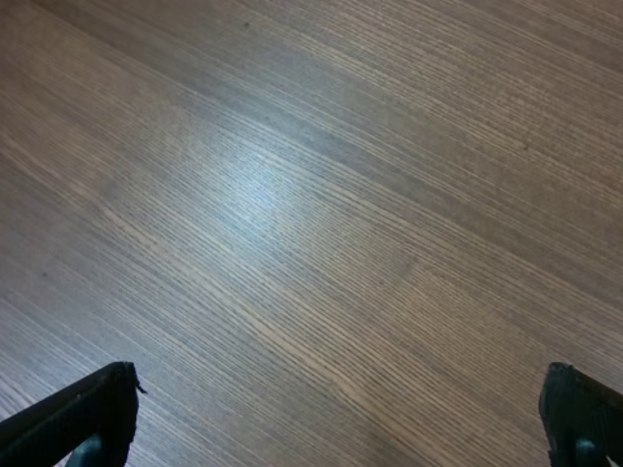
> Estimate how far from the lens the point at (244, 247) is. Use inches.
11.3 in or so.
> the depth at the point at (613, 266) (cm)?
The depth is 24.9 cm.
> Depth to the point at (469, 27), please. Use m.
Depth: 0.287 m.
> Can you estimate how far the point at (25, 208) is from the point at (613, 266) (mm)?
Best guess: 403 mm.
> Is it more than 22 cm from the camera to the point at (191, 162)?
yep
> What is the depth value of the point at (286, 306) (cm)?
I'd estimate 27.8 cm.
